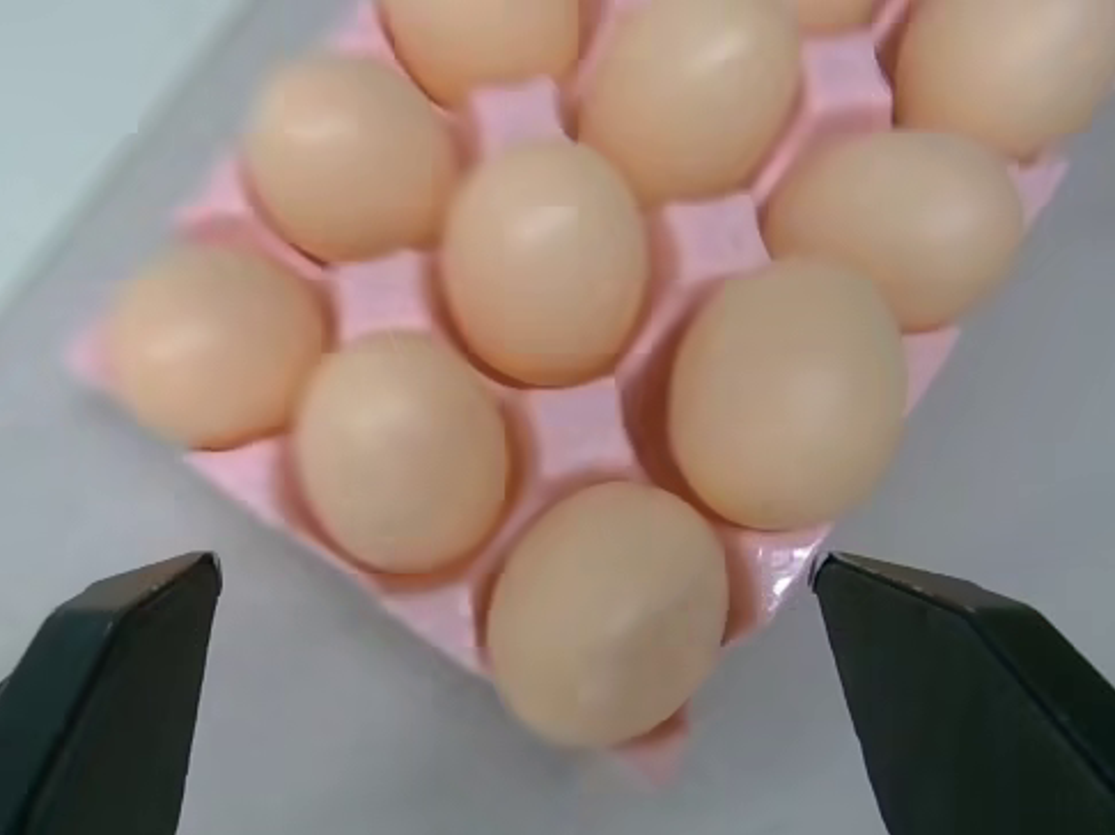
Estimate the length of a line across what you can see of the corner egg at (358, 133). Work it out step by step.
Real span ≈ 3.7 cm
Opposite edges: (317, 258), (382, 65)
Apparent span = √((382 − 317)² + (258 − 65)²) = 204 px
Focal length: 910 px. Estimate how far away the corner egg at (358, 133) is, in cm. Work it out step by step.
Distance from the camera = focal length × real span ÷ apparent span = 910 × 3.7 ÷ 204 = 16.5 cm
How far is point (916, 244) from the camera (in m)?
0.148
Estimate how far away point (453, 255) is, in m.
0.155
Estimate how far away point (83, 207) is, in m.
0.206
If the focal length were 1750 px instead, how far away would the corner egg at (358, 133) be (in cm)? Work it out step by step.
Distance from the camera = focal length × real span ÷ apparent span = 1750 × 3.7 ÷ 204 = 31.7 cm
